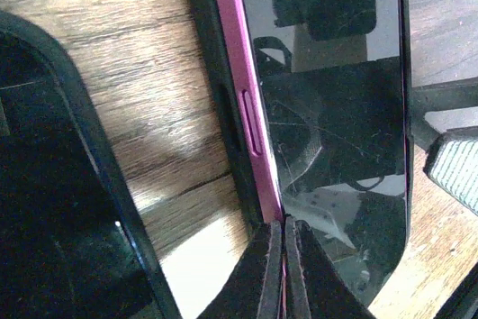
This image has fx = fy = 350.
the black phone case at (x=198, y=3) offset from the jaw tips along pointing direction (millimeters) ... 14
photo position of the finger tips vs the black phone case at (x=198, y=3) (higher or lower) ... lower
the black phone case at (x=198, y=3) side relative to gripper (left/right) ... left
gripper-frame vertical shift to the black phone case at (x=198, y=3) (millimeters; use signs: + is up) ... 60
